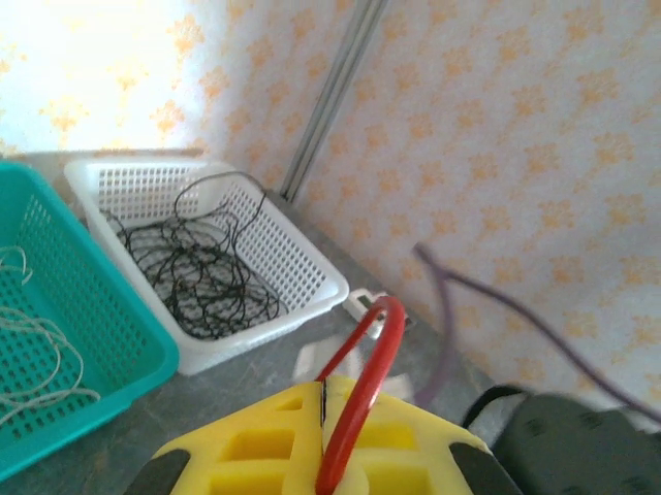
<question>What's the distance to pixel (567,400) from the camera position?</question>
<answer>approximately 18.1 cm</answer>
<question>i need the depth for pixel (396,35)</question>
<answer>approximately 74.9 cm</answer>
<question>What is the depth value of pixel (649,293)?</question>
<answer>approximately 60.3 cm</answer>
